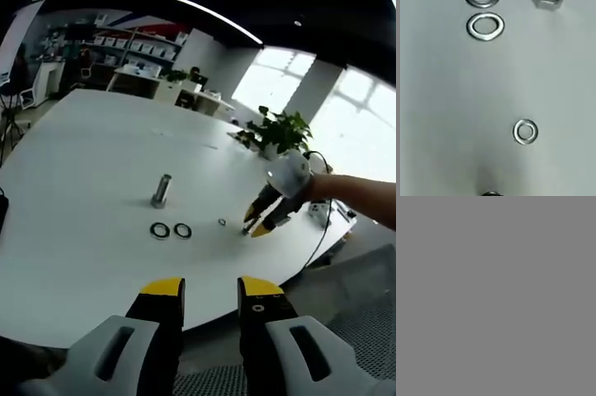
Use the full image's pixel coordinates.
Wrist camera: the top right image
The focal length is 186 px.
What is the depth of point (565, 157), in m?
0.14
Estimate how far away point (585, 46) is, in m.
0.16
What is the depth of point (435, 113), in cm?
14.7
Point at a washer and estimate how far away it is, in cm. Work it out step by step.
Pixel: (525, 130)
Opposite edges: (512, 131), (537, 131)
Size in the image = 537 - 512 = 25 px
Real size: about 2.0 cm
Distance from the camera = focal length * real size / size in the image = 186 * 2.0 / 25 = 14.9 cm
